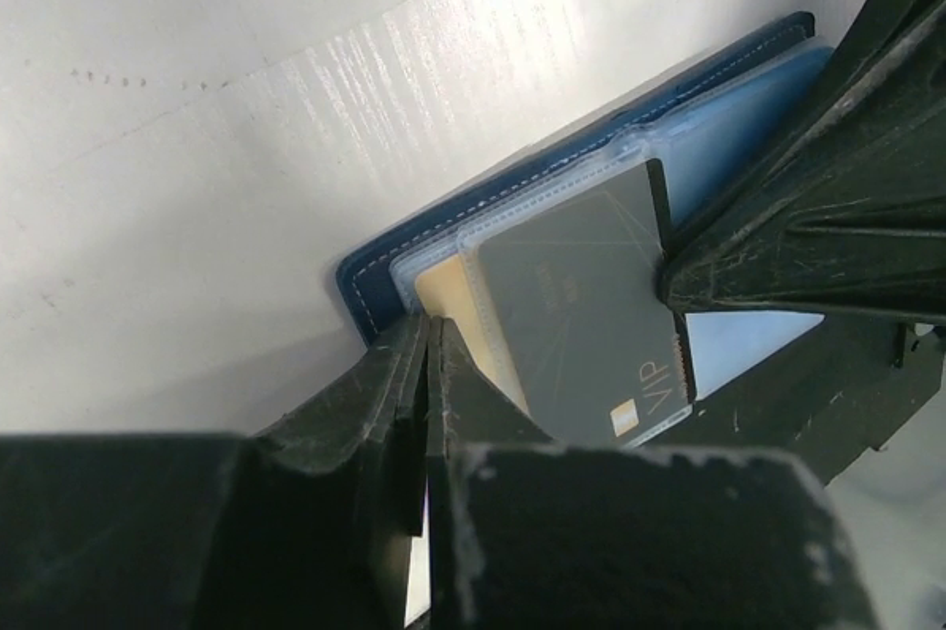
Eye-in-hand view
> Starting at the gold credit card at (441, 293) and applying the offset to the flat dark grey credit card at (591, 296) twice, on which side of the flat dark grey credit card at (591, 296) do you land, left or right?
Right
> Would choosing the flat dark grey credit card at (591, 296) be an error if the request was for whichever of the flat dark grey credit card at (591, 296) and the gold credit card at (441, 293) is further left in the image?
Yes
